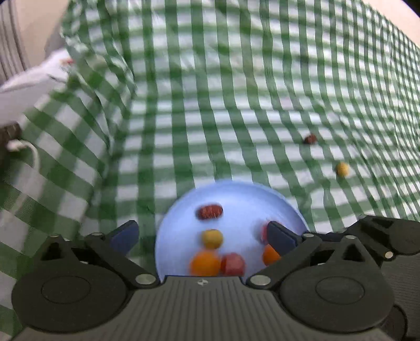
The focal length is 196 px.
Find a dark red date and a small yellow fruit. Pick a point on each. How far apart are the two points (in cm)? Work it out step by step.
Dark red date: at (209, 211), depth ≈ 24.7 cm
Small yellow fruit: at (212, 239), depth ≈ 22.5 cm
Gap in the image plane ≈ 2.9 cm
Depth gap = 24.7 - 22.5 = 2.2 cm
Distance = sqrt(gap in the image plane^2 + depth gap^2) = sqrt(2.9^2 + 2.2^2) = 3.6 cm
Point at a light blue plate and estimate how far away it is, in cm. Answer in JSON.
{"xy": [236, 194], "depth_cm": 27.3}
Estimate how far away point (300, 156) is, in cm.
34.3
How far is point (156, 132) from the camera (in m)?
0.364
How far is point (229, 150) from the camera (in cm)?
34.2
